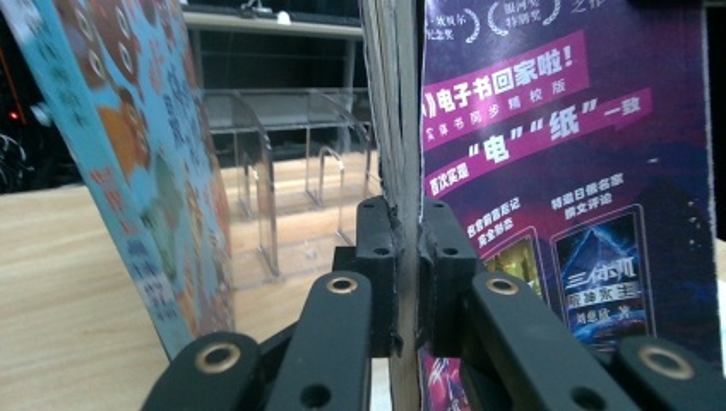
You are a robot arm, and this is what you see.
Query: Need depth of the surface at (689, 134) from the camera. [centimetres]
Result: 15.2 cm
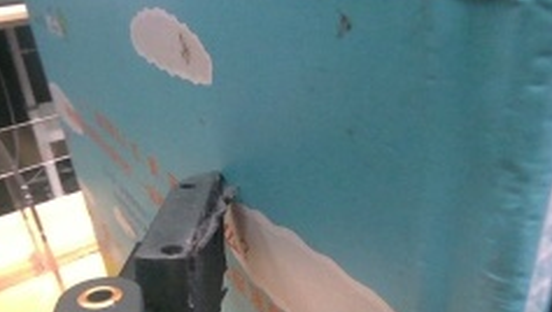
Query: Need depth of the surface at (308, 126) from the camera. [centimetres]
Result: 7.2 cm
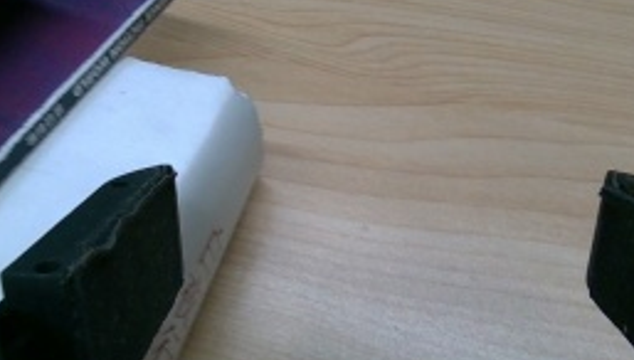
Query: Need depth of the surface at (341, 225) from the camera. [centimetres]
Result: 15.7 cm
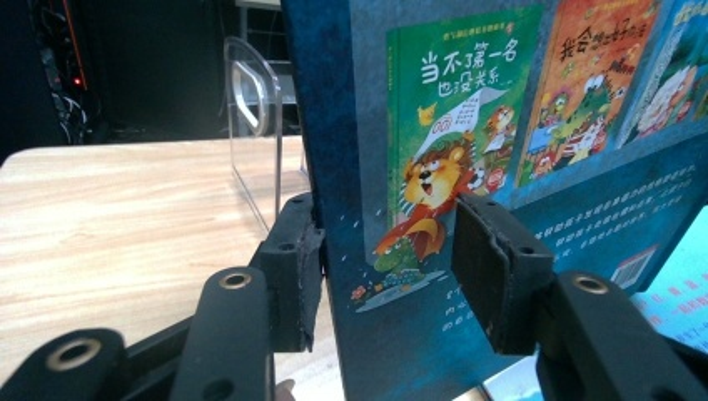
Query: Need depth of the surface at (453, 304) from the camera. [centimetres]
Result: 13.6 cm
